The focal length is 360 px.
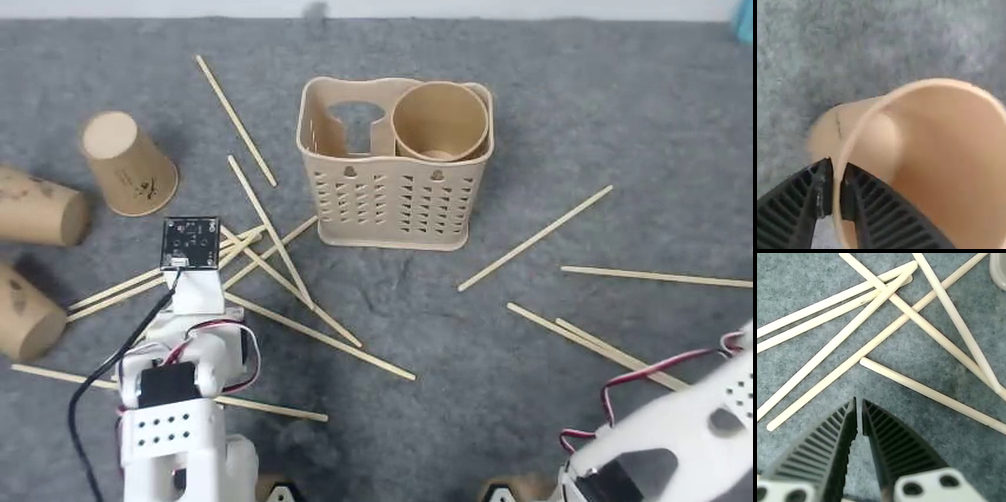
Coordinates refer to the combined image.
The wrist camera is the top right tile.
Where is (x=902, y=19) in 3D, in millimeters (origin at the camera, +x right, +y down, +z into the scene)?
(13, -67, 231)

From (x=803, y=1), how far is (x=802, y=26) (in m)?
0.014

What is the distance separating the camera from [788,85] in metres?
0.198

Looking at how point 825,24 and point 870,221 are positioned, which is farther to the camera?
point 825,24

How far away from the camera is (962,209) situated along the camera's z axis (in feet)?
0.560

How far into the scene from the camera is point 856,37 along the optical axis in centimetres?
21.7

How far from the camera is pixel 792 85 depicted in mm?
199

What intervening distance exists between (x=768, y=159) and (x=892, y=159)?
7.0cm

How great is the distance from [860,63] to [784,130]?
6.1cm

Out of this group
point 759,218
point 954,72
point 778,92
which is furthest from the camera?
point 954,72

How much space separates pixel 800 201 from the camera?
11.1cm

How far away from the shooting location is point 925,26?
0.778 feet

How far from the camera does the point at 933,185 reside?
0.192 metres

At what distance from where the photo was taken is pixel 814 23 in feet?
0.679

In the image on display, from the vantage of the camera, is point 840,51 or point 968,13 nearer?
point 840,51

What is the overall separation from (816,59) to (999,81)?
0.132m

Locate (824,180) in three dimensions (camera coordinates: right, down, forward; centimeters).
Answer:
(-1.9, 1.8, 11.9)

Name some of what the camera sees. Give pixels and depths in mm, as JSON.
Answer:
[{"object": "paper cup", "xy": [944, 160], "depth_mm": 187}]
